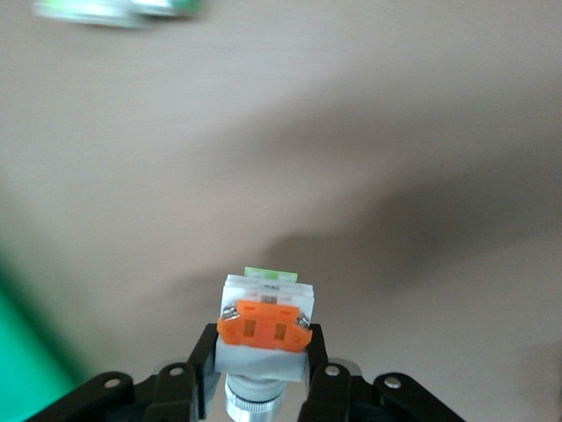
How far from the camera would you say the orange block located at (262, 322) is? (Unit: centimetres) Approx. 13.3cm
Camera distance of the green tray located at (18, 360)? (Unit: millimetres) Approx. 220mm
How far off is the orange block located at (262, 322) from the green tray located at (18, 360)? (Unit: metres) Approx. 0.193m
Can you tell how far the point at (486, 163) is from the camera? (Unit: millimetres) Approx. 192mm
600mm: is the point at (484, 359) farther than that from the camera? No
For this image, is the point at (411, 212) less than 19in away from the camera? Yes
